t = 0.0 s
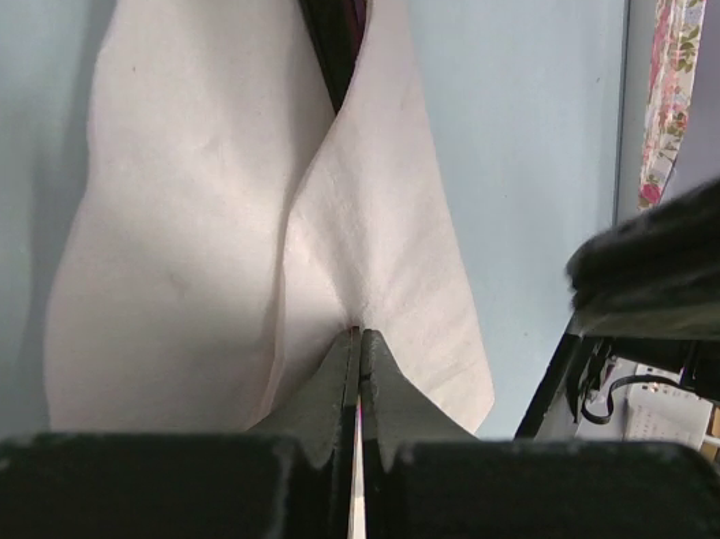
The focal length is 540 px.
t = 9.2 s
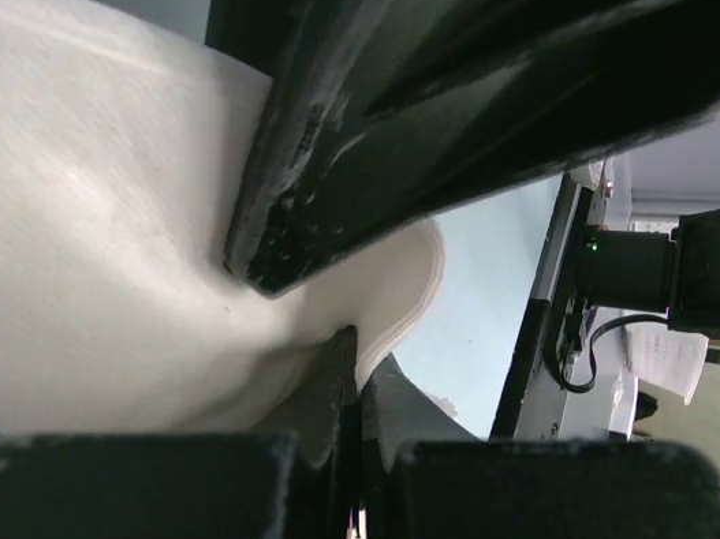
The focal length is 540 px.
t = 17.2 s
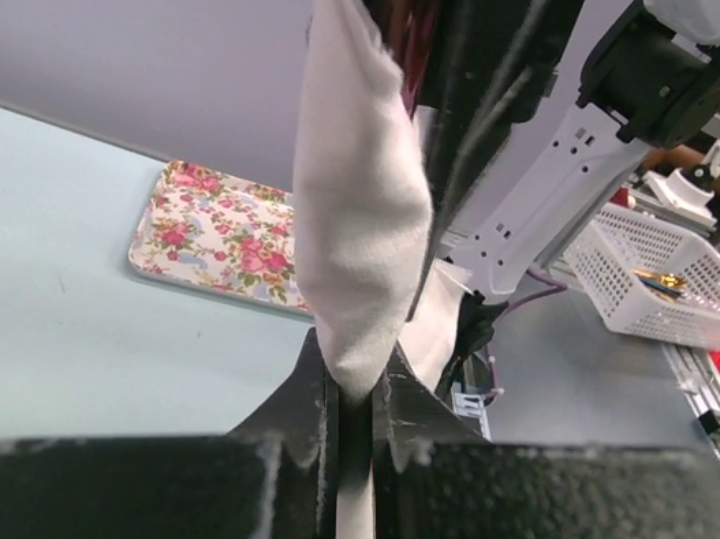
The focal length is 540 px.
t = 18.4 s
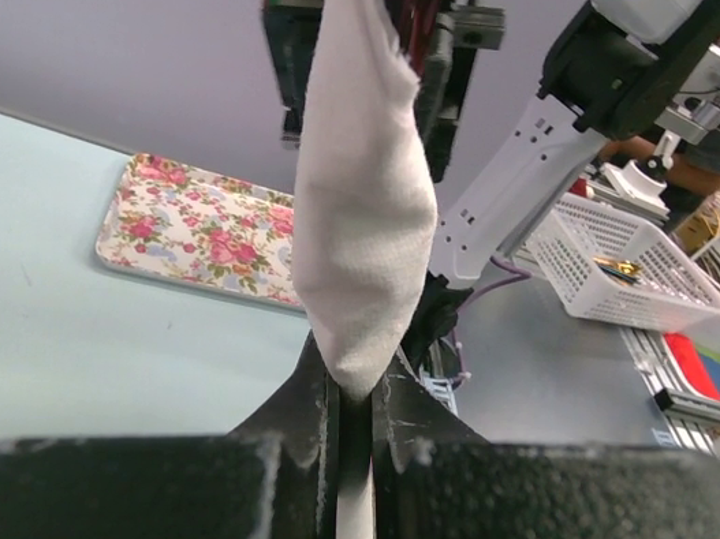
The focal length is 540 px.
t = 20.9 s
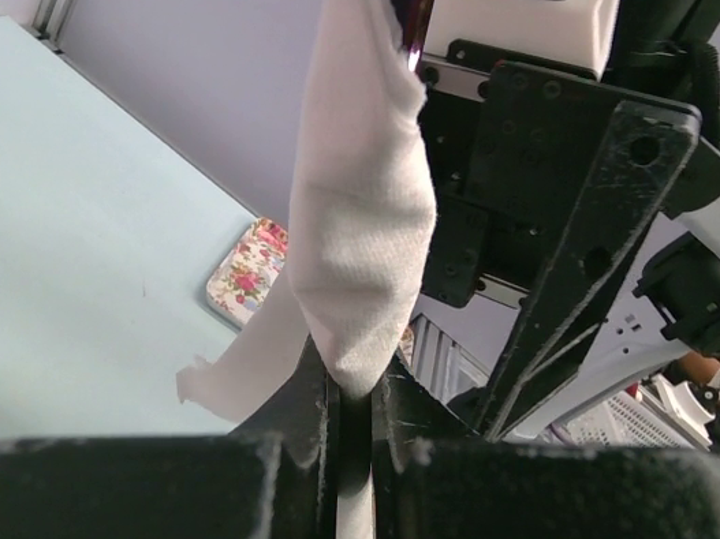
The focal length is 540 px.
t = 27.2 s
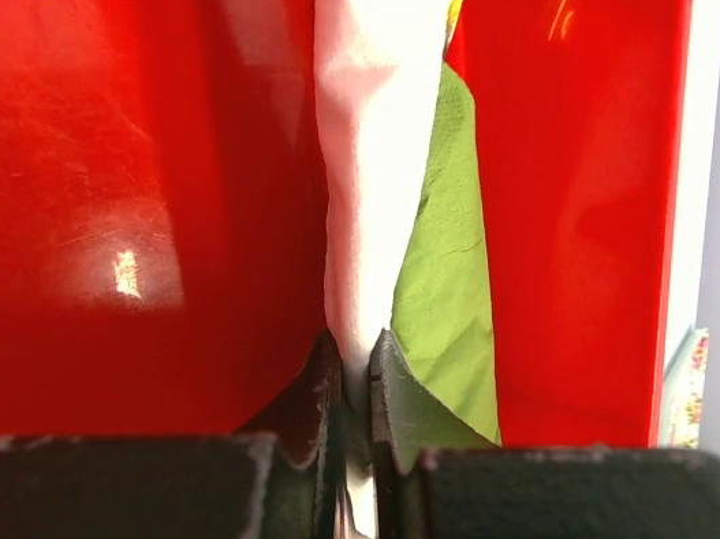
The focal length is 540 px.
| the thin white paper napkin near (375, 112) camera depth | 10.6 cm. |
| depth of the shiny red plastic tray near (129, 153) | 11.6 cm. |
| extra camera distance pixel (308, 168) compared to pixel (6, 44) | 5.9 cm. |
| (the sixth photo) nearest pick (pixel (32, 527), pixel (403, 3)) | Pixel (32, 527). |
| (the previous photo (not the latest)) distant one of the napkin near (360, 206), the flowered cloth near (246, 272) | The flowered cloth. |
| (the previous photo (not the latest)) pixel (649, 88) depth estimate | 20.2 cm. |
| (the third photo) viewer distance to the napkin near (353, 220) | 8.8 cm. |
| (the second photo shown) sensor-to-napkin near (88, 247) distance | 7.9 cm. |
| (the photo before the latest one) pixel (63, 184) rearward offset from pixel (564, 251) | 43.4 cm. |
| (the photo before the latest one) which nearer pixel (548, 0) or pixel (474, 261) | Pixel (548, 0). |
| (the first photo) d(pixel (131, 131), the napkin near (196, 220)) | 2.0 cm. |
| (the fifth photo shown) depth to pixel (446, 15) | 17.6 cm. |
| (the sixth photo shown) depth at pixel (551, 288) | 20.3 cm. |
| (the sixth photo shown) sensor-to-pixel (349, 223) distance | 11.4 cm. |
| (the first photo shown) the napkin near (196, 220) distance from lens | 10.1 cm. |
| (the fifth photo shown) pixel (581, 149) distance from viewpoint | 16.4 cm. |
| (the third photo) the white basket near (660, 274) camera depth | 105.7 cm. |
